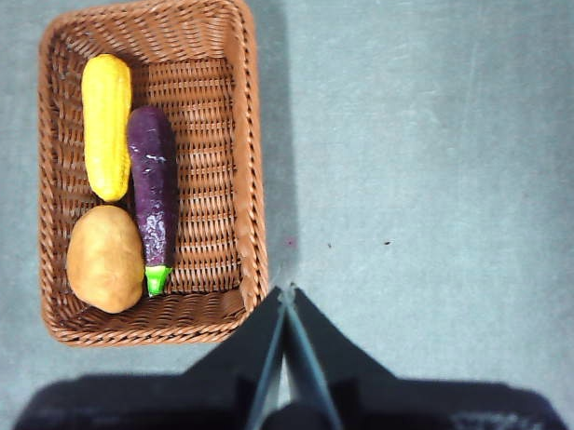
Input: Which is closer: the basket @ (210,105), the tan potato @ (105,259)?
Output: the tan potato
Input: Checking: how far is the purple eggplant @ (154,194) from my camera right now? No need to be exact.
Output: ~37 cm
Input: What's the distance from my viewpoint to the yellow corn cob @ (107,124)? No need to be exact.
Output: ~37 cm
